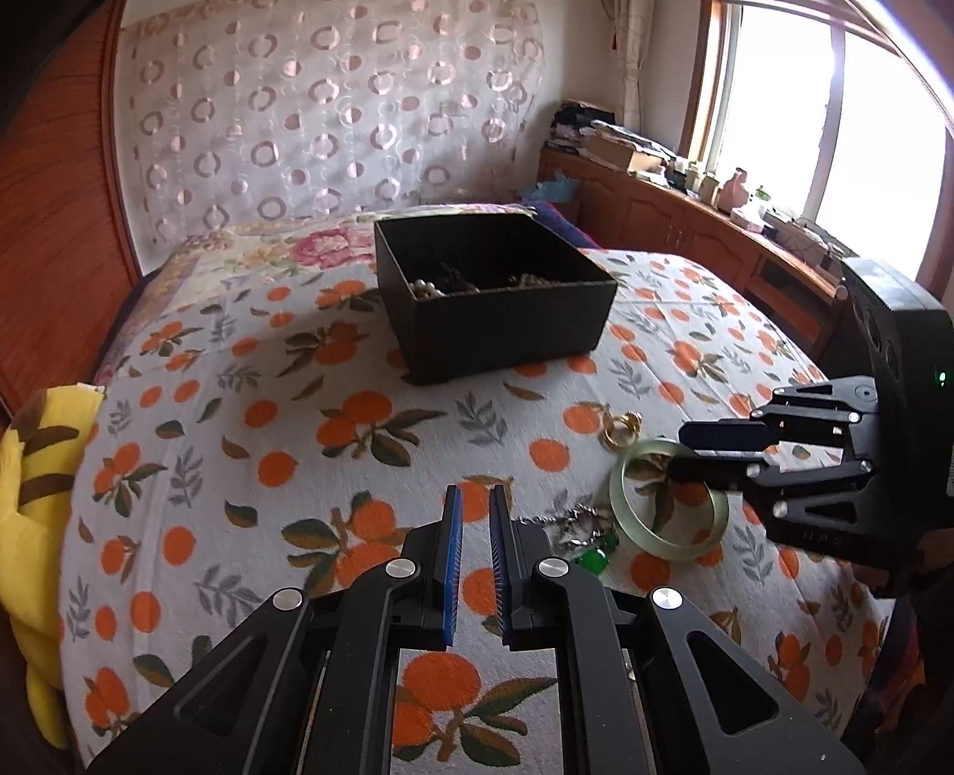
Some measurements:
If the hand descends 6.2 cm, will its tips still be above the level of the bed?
no
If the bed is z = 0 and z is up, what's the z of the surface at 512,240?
Its height is 3.6 cm.
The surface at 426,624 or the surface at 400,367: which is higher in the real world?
The surface at 426,624 is higher.
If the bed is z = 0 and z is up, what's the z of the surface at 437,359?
Its height is 1.8 cm.
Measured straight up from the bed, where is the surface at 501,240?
Its height is 3.6 cm.
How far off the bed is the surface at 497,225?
It's 4.9 cm up.
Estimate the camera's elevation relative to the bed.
The camera is at 14.5 cm.
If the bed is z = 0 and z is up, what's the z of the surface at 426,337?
It's 3.5 cm up.
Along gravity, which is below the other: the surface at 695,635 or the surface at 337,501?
The surface at 337,501 is lower.
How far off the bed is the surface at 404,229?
It's 5.0 cm up.
